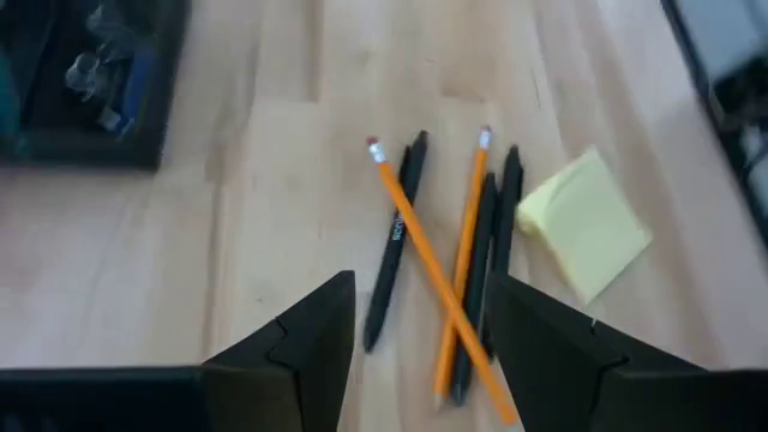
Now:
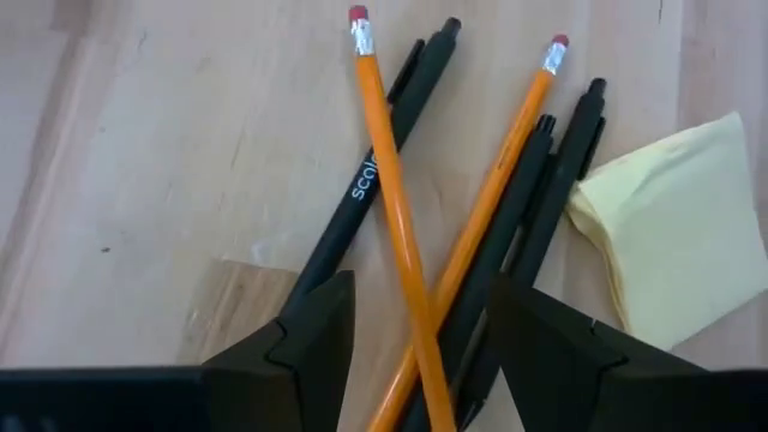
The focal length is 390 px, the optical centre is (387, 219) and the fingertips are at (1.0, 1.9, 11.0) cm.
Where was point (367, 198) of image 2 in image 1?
[401, 238]
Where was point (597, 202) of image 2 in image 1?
[530, 214]
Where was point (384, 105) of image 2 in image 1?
[397, 185]
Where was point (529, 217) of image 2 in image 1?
[495, 230]
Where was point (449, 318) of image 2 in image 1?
[466, 297]
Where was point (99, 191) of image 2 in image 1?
[249, 267]
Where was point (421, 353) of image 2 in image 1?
[456, 318]
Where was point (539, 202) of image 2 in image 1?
[498, 221]
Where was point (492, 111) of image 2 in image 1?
[457, 176]
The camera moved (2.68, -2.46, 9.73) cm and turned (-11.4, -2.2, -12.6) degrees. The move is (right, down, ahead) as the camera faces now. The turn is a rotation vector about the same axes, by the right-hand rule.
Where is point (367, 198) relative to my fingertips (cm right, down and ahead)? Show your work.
Same point in image 1: (401, 238)
Lens distortion: small
Without the rotation = (401, 238) rotated by (11.4, 2.2, 12.6) degrees = (420, 165)
Disparity in x = 420 − 367 = 53 px
Pixels from centre = 420 − 387 = 33 px
Depth = (focal length × move right − pixels from centre × move ahead) ÷ disparity = (390 × 2.68 − 33 × 9.73) ÷ 53 = (1045.2 − 321.09) ÷ 53 = 724.11 ÷ 53 = 13.7 cm
Right of the camera = (x − centre x) × depth ÷ focal length = (367 − 387) × 13.7 ÷ 390 = -0.7 cm
Down from the camera = (y − centre y) × depth ÷ focal length = (198 − 219) × 13.7 ÷ 390 = -0.7 cm
Offset = (right, down, depth) − fingertips = (-0.7, -0.7, 13.7) − (1.0, 1.9, 11.0) = (-1.7, -2.6, 2.7) cm
Between the fingers? no
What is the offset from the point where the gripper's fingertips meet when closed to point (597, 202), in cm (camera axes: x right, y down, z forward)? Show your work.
Same point in image 1: (530, 214)
Lens distortion: small
Without the rotation = (530, 214) rotated by (11.4, 2.2, 12.6) degrees = (556, 170)
Disparity in x = 556 − 597 = -41 px
Pixels from centre = 556 − 387 = 169 px
Depth = (focal length × move right − pixels from centre × move ahead) ÷ disparity = (390 × 2.68 − 169 × 9.73) ÷ (-41) = (1045.2 − 1644.37) ÷ (-41) = -599.17 ÷ (-41) = 14.6 cm
Right of the camera = (x − centre x) × depth ÷ focal length = (597 − 387) × 14.6 ÷ 390 = 7.9 cm
Down from the camera = (y − centre y) × depth ÷ focal length = (202 − 219) × 14.6 ÷ 390 = -0.6 cm
Offset = (right, down, depth) − fingertips = (7.9, -0.6, 14.6) − (1.0, 1.9, 11.0) = (6.9, -2.5, 3.6) cm
Between the fingers? no
